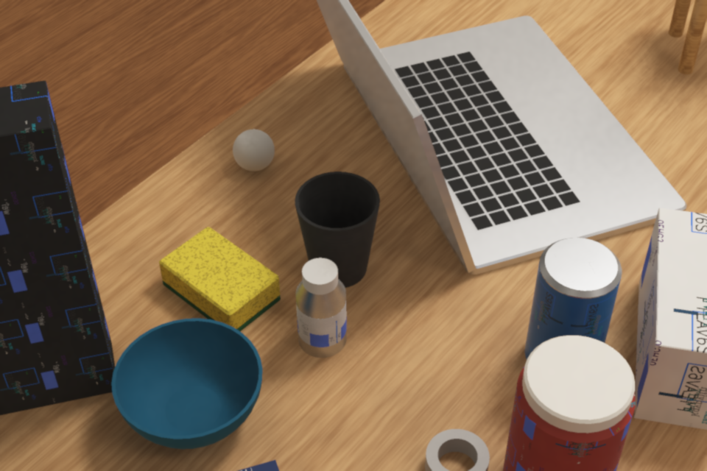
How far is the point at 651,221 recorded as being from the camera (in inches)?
43.52

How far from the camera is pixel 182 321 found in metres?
0.963

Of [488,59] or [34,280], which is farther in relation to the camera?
[488,59]

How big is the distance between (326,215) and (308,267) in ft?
0.393

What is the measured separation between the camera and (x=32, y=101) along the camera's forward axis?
0.779 m

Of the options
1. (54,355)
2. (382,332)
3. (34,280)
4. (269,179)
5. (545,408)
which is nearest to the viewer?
(545,408)

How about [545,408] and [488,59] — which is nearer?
[545,408]

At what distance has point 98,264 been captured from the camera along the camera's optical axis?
1077mm

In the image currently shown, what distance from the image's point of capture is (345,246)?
100.3 cm

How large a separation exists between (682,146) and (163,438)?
637 millimetres

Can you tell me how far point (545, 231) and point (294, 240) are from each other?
242 millimetres

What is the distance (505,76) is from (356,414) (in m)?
0.476

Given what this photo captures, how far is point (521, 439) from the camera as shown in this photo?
0.825 metres

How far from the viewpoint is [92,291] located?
34.63 inches

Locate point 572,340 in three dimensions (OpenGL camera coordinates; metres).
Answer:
(0.160, -0.077, -0.825)

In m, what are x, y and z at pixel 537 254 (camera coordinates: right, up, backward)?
(0.175, -0.018, -1.075)

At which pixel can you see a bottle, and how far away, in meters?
(321, 309), 0.952 meters

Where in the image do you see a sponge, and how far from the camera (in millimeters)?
[220, 280], 1018 millimeters

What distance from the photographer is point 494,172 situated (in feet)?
3.759
